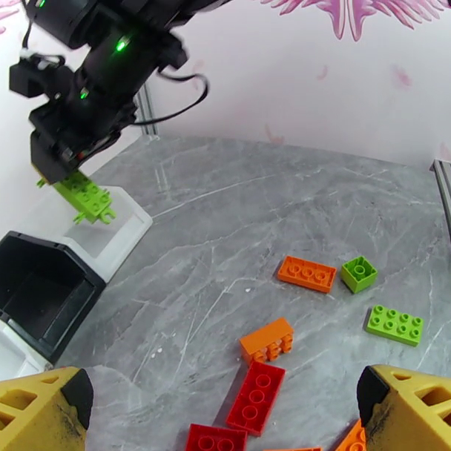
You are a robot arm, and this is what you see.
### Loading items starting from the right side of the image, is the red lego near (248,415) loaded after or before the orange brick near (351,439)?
after

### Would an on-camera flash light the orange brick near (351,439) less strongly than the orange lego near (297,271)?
no

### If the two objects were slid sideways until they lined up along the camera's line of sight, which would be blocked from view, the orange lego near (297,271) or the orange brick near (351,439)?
the orange lego

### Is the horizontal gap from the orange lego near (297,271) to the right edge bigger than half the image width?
no

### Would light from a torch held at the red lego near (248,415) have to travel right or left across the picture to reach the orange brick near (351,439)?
right

